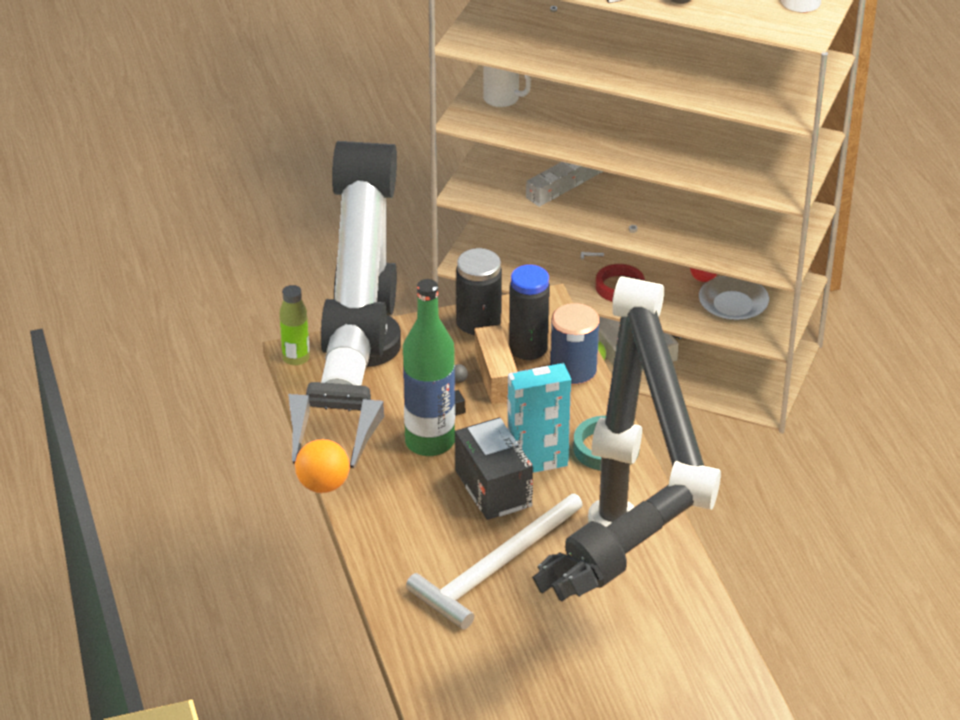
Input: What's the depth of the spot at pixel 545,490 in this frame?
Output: 3.57 m
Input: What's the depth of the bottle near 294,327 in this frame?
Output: 3.73 m
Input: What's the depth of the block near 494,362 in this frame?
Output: 3.70 m
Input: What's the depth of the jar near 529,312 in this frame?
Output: 3.72 m
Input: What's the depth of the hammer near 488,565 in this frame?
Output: 3.42 m
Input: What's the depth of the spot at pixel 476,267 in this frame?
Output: 3.76 m
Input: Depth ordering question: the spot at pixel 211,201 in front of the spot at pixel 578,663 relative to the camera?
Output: No
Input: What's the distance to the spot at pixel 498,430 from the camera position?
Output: 3.55 m
